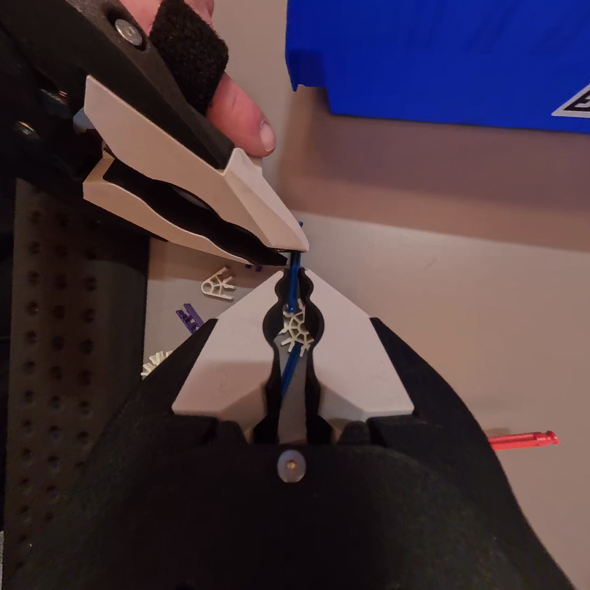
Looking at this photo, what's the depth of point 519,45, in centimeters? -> 9.4 cm.
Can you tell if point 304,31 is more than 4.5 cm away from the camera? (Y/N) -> Y.
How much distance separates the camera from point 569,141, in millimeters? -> 139 mm.
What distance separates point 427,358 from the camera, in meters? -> 0.154 m.
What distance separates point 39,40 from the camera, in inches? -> 2.4 in.
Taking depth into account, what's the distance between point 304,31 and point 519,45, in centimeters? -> 8.3 cm.
